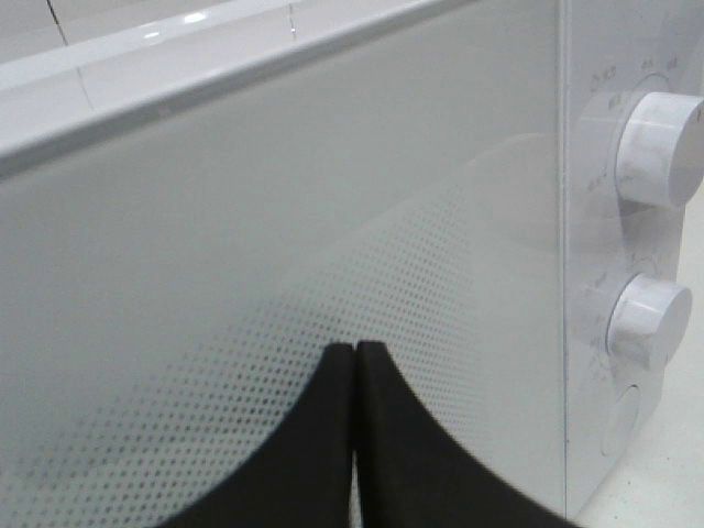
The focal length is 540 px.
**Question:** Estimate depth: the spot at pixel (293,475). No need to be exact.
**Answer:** 70 mm.

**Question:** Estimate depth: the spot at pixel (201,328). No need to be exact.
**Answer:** 106 mm.

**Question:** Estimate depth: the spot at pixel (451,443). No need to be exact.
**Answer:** 78 mm.

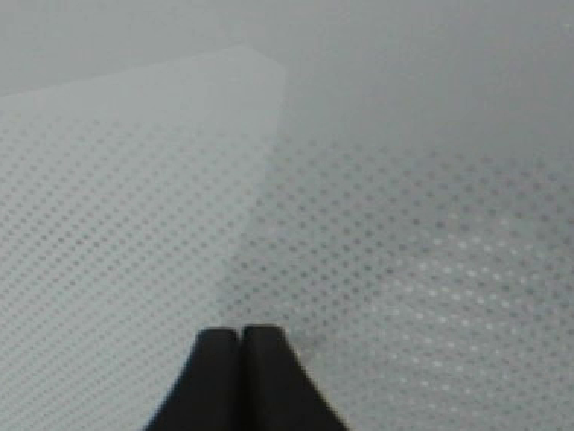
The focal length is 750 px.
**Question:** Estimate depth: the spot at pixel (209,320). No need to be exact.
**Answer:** 152 mm.

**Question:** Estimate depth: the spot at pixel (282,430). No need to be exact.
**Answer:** 87 mm.

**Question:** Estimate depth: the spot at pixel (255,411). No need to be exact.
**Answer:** 94 mm.

